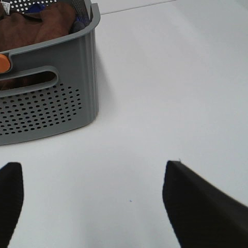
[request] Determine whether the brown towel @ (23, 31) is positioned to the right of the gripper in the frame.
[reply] no
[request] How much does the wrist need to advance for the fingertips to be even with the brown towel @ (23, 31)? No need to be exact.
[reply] 38 cm along the approach axis.
